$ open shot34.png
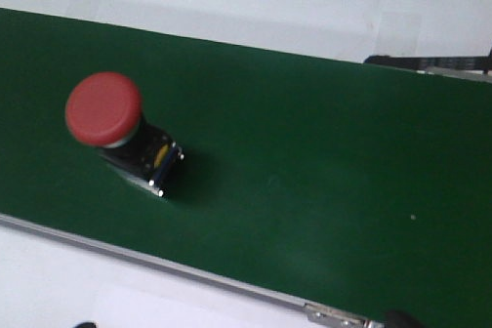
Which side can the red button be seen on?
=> left
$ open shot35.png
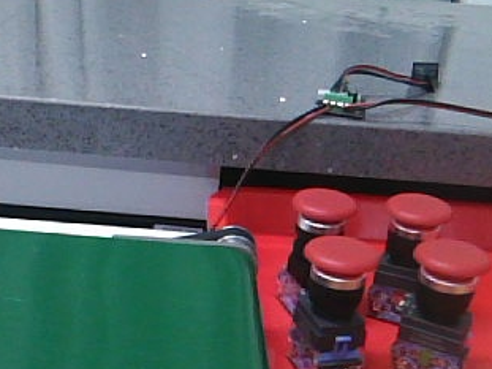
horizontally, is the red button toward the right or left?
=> right
